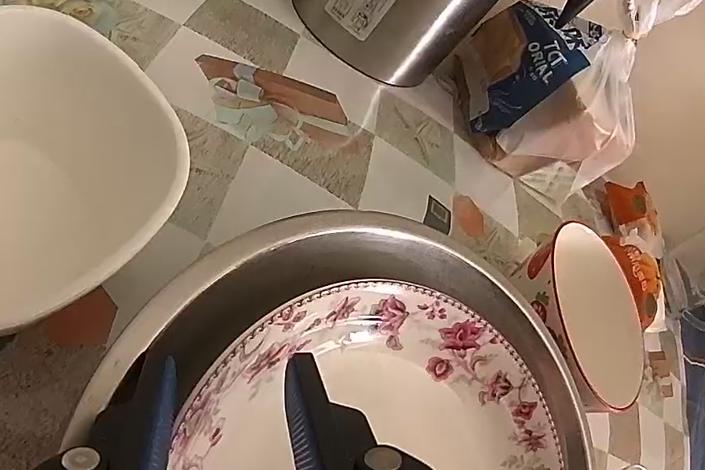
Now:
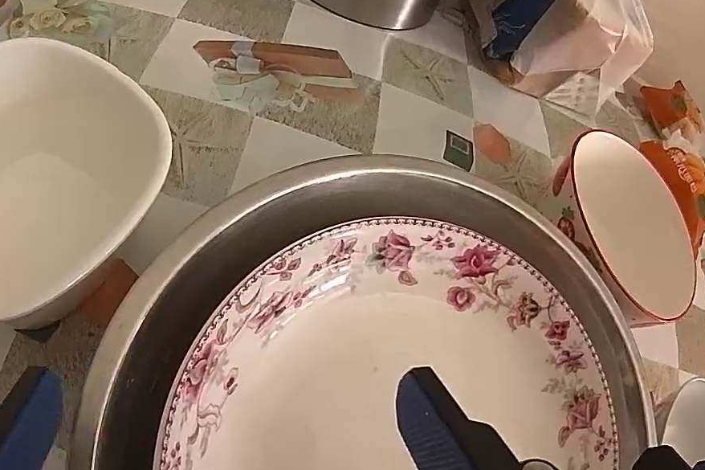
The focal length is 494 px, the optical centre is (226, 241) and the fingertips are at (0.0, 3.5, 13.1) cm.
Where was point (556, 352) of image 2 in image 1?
[519, 430]
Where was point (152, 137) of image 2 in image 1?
[170, 152]
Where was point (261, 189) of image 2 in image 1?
[273, 231]
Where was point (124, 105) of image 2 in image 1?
[142, 108]
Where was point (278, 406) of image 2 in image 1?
[255, 460]
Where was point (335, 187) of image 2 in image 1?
[345, 241]
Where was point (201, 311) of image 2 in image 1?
[199, 354]
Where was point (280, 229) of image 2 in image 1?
[284, 276]
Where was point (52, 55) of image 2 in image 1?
[67, 33]
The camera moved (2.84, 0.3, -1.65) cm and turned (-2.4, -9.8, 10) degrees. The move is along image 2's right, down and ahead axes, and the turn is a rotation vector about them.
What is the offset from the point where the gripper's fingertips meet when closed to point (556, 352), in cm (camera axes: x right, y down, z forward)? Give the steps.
Same point in image 1: (519, 430)
Lens distortion: too large to triangulate
Estimated depth ≈ 16.6 cm
Right of the camera ≈ 13.6 cm
Down from the camera ≈ 4.6 cm
Offset = (right, down, depth) − fingertips = (13.6, 4.6, 16.6) − (0.0, 3.5, 13.1) = (13.6, 1.1, 3.5) cm
Would closing now pinch that exact spot? no
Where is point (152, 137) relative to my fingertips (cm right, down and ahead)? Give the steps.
Same point in image 1: (170, 152)
Lens distortion: small
With the camera's turn undone = (170, 152) rotated by (2.4, 9.8, -10) degrees = (238, 135)
Disparity in x = 238 − 152 = 86 px
Pixels from centre = 238 − 226 = 12 px
Depth = (focal length × move right − pixels from centre × move ahead) ÷ disparity = (494 × 2.84 − 12 × (-1.65)) ÷ 86 = (1402.96 − (-19.8)) ÷ 86 = 1422.76 ÷ 86 = 16.5 cm
Right of the camera = (x − centre x) × depth ÷ focal length = (152 − 226) × 16.5 ÷ 494 = -2.5 cm
Down from the camera = (y − centre y) × depth ÷ focal length = (137 − 241) × 16.5 ÷ 494 = -3.5 cm
Offset = (right, down, depth) − fingertips = (-2.5, -3.5, 16.5) − (0.0, 3.5, 13.1) = (-2.5, -7.0, 3.4) cm
Would closing now pinch that exact spot? no
